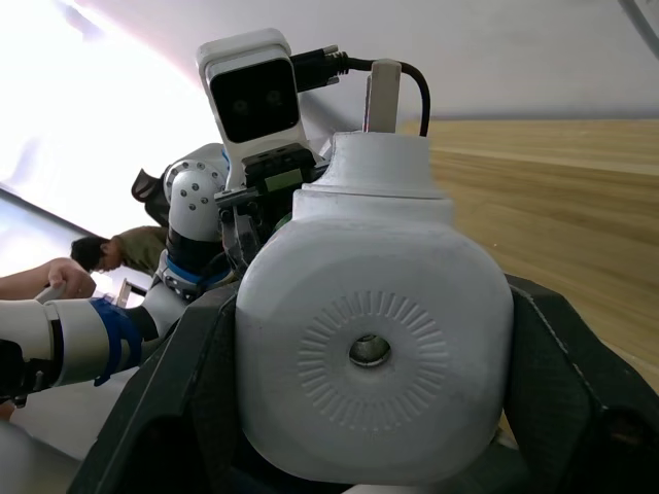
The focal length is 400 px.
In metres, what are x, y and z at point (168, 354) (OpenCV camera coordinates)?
(-0.027, 0.019, 0.067)

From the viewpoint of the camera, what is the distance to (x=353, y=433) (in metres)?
0.081

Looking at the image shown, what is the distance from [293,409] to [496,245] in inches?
15.31

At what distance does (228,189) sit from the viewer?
0.208 meters

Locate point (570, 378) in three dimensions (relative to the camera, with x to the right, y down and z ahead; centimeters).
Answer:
(3.7, 2.1, 6.1)

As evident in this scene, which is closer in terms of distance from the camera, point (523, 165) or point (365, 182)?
point (365, 182)

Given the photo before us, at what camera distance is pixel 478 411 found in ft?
0.261

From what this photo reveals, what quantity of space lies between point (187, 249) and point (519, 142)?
1.274ft

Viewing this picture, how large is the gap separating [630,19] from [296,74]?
11.97 inches

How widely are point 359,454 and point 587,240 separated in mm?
341

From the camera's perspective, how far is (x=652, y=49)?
1.119 feet

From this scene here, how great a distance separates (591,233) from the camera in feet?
1.121

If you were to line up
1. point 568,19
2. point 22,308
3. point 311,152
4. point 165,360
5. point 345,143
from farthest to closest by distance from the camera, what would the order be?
1. point 568,19
2. point 22,308
3. point 311,152
4. point 345,143
5. point 165,360

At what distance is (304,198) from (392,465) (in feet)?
0.194

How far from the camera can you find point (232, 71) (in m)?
0.189

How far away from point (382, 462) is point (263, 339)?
3.6 cm

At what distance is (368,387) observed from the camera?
81 millimetres

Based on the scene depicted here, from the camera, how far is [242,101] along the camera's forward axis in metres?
0.202

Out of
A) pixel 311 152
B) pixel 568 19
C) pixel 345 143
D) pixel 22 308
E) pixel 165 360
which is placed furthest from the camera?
pixel 568 19

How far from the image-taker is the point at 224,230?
212 millimetres

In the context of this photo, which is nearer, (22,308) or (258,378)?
(258,378)

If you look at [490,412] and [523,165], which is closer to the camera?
[490,412]

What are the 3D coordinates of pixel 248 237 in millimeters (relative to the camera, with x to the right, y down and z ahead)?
(-41, -4, 204)
